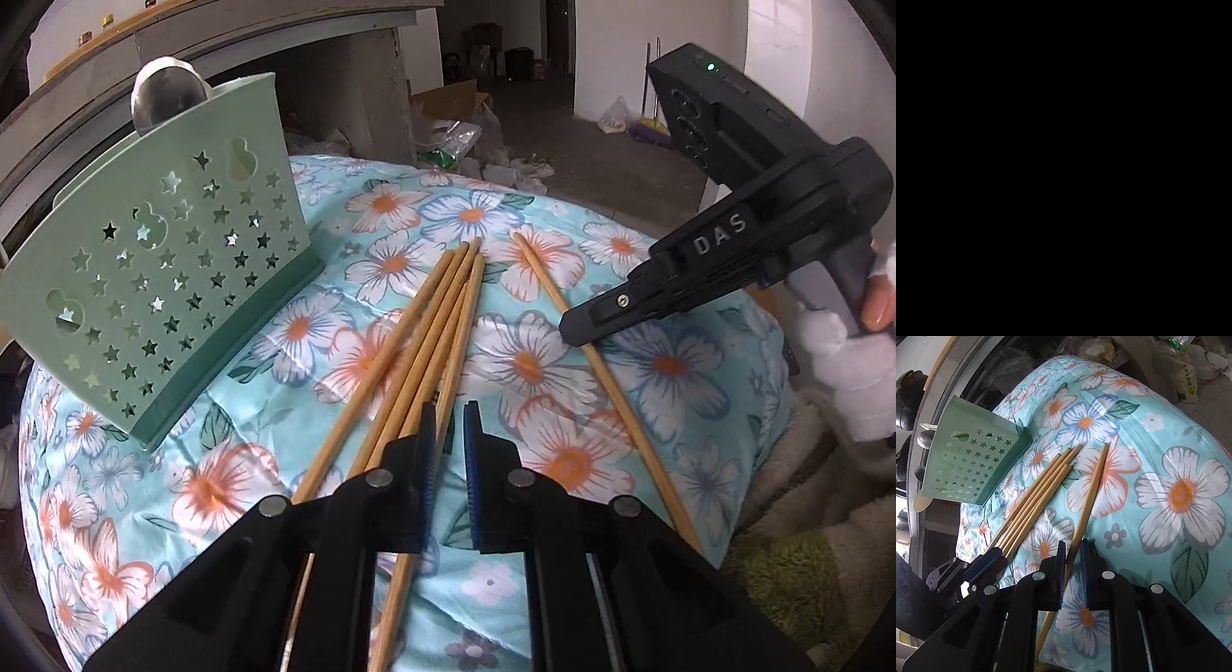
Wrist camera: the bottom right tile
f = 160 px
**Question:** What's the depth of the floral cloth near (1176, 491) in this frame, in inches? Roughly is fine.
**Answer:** It's about 3 inches away.

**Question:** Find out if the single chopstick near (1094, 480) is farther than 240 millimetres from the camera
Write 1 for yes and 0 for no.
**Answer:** 0

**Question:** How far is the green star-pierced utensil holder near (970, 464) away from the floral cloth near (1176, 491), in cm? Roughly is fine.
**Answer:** I'd say 26 centimetres.

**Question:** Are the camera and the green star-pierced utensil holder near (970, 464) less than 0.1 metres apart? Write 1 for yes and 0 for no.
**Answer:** 0

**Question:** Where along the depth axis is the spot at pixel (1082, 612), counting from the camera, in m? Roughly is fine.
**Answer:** The spot at pixel (1082, 612) sits about 0.10 metres away.

